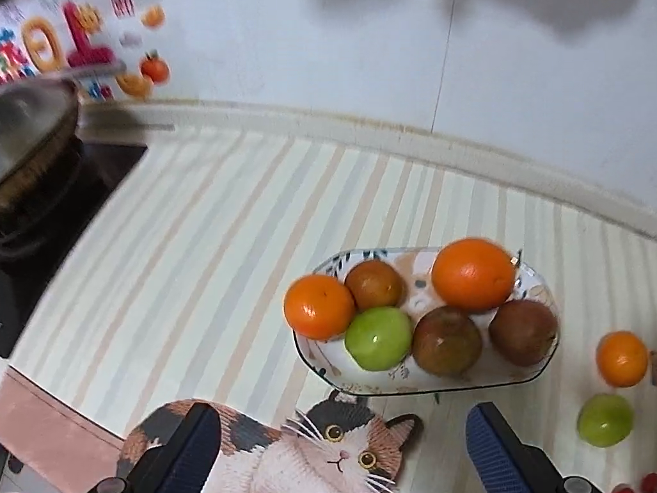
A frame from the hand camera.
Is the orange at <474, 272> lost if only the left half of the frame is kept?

yes

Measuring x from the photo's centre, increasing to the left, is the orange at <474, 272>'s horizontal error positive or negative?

negative

